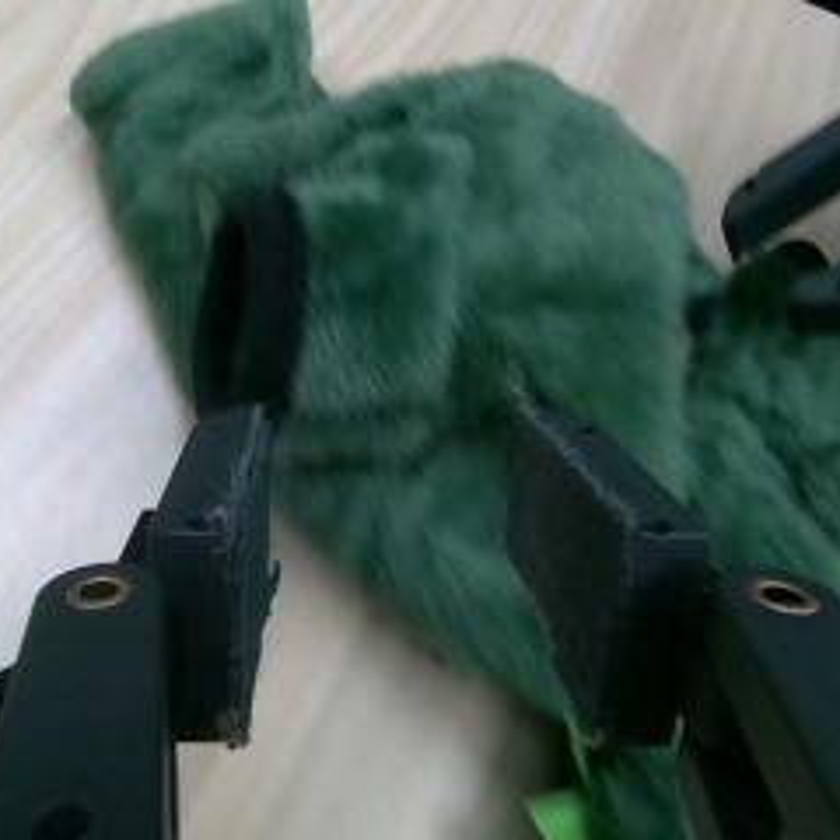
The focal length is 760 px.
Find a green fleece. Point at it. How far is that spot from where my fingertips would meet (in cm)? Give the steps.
Where the fingertips would meet: pixel (390, 470), depth ≈ 11.4 cm
Green fleece: pixel (509, 271), depth ≈ 16.1 cm
Forward = object depth − fingertip depth = 16.1 − 11.4 = 4.7 cm
Right of the fingertips ≈ 2.9 cm
Down from the fingertips ≈ -3.9 cm
Straight-line distance = √(forward² + right² + down²) = √(4.7² + 2.9² + (-3.9)²) = 6.8 cm
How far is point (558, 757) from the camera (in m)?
0.166
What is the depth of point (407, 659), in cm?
17.1
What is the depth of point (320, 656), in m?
0.168
